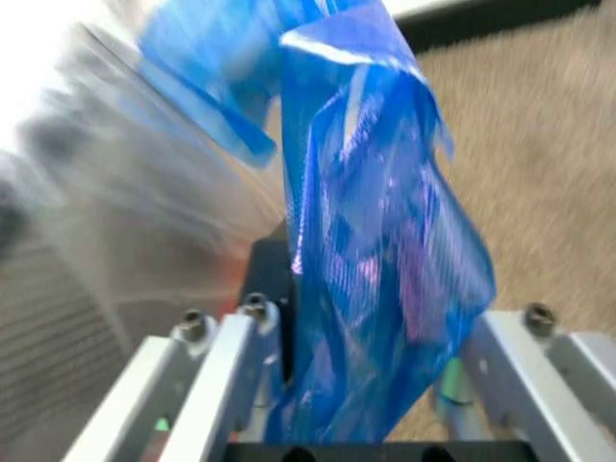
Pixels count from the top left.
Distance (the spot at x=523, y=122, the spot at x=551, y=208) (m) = 0.093
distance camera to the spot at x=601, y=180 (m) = 0.313
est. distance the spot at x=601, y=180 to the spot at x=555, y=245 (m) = 0.078
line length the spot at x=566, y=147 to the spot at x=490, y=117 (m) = 0.079
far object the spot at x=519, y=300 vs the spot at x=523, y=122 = spot at x=523, y=122
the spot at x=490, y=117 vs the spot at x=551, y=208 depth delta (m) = 0.063
